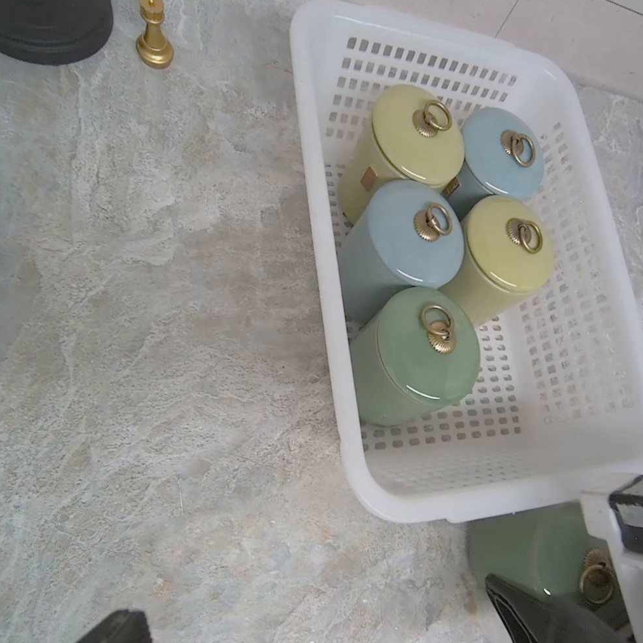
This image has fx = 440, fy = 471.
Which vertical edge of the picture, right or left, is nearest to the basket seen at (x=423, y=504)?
right
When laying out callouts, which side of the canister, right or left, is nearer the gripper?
left
